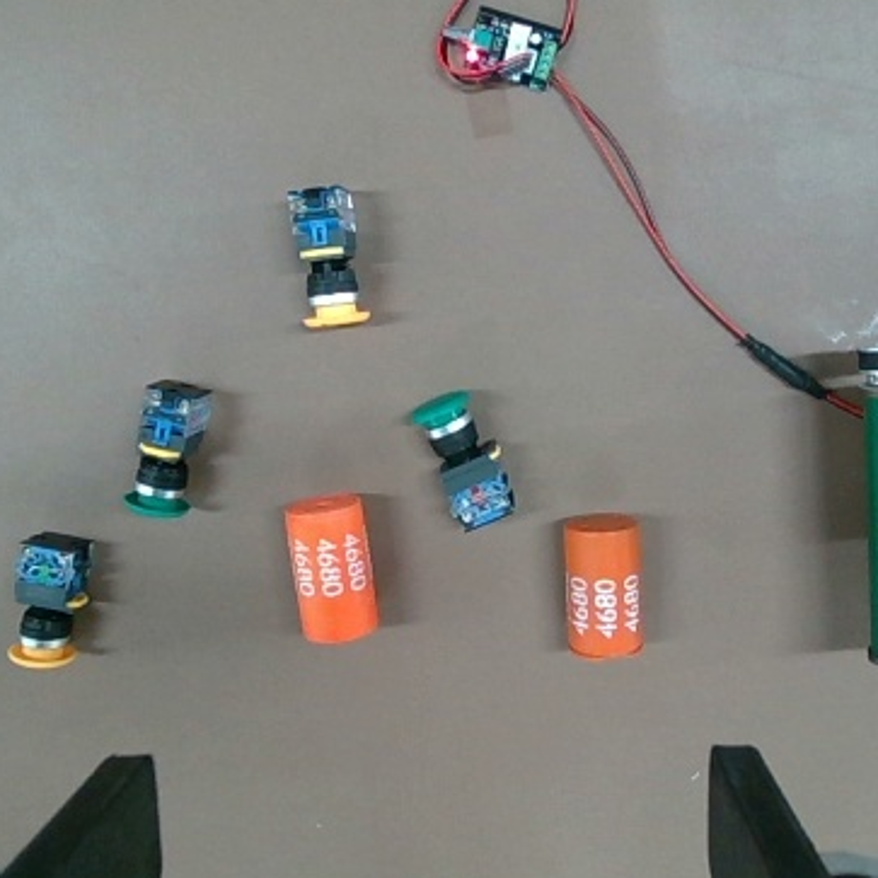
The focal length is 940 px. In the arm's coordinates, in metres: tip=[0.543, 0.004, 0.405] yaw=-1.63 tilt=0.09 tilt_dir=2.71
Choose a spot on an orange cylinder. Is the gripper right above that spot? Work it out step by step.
Orange cylinder: pixel (327, 528)
Where the gripper would land: (504, 403)
Gap right in the picture ≈ -0.103 m
Gap up in the picture ≈ -0.066 m
Picture right, in the arm's axes = (cos(yaw), sin(yaw)) = (cos(-1.63), sin(-1.63)) = (-0.059, -0.998)
Picture up, in the arm's axes = (-sin(yaw), cos(yaw)) = (0.998, -0.059)
Move = gap right × picture right + gap up × picture up = -0.103 × (-0.059, -0.998) + (-0.066) × (0.998, -0.059) = (-0.060, 0.107) m
New position = tip + move = (0.543, 0.004) + (-0.060, 0.107) = (0.483, 0.111) m
Length of the move = √((-0.060)² + 0.107²) = 0.123 m
Lined up (within 0.02 m)? 0.123 ≥ 0.02, so no
